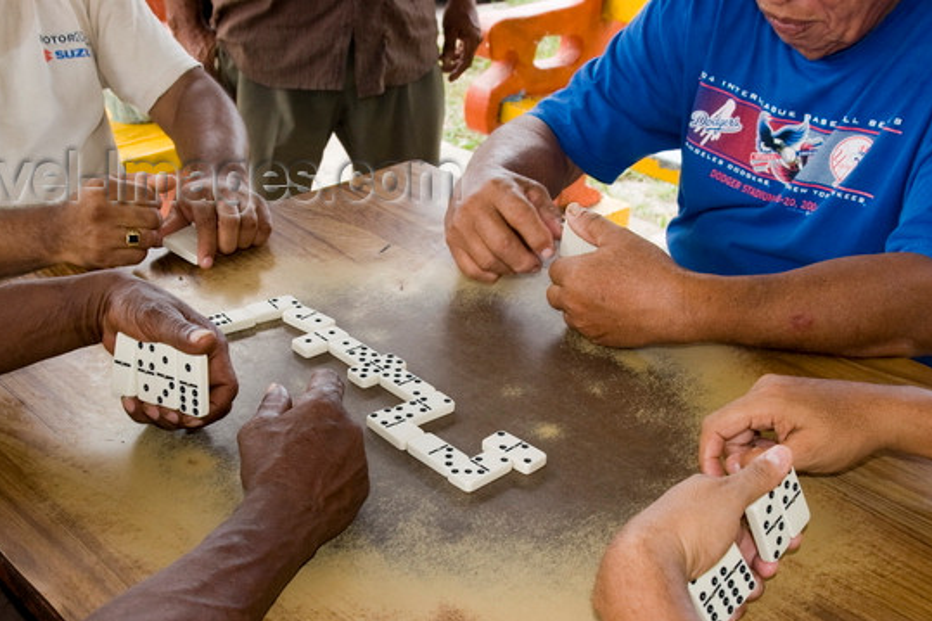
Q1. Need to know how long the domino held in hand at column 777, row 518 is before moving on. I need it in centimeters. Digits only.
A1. 5.2

